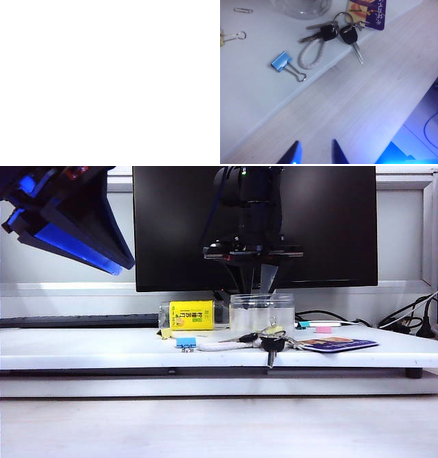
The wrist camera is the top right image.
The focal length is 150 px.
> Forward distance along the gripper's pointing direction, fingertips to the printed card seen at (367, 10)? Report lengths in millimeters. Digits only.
233
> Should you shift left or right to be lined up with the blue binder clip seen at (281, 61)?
left
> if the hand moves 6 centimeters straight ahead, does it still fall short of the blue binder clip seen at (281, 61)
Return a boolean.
true
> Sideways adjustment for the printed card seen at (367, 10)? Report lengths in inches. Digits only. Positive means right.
+2.7
